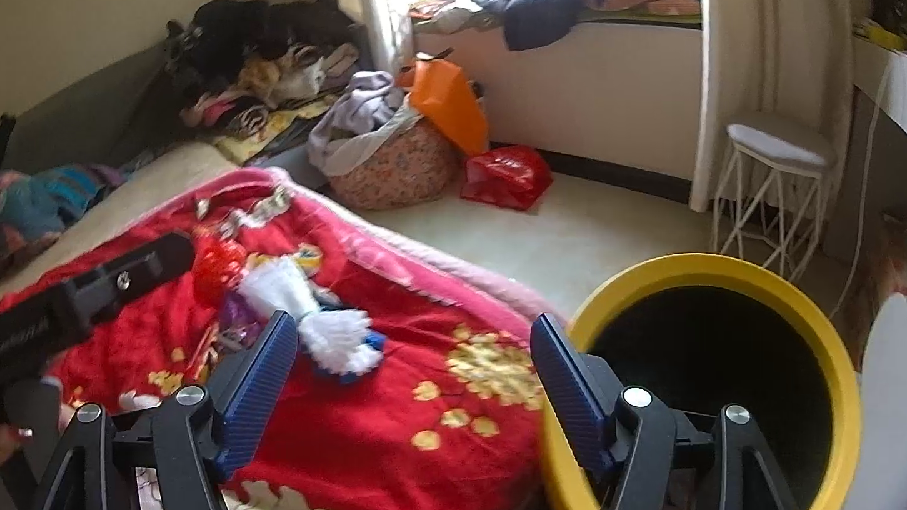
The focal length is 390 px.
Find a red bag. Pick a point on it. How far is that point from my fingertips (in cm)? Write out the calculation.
Where the fingertips would meet: at (417, 326), depth ≈ 12.9 cm
Red bag: at (508, 175), depth ≈ 142.1 cm
Ahead = object depth - fingertip depth = 142.1 - 12.9 = 129.2 cm
Right of the fingertips ≈ 35.4 cm
Down from the fingertips ≈ -20.7 cm
Distance = sqrt(ahead^2 + right^2 + down^2) = sqrt(129.2^2 + 35.4^2 + (-20.7)^2) = 135.6 cm
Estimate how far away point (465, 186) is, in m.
1.550
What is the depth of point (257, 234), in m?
0.497
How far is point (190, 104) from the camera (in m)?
1.516
